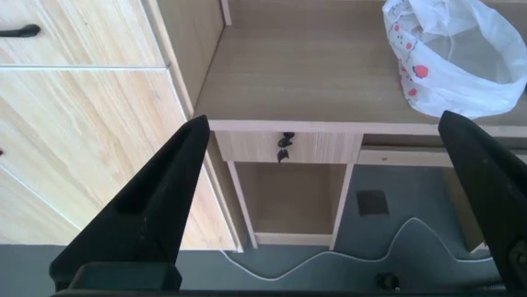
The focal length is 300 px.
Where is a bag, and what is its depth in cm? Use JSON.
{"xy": [456, 53], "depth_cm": 67.0}
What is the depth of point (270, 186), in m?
1.071
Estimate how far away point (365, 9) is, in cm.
79.5
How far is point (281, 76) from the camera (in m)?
0.622
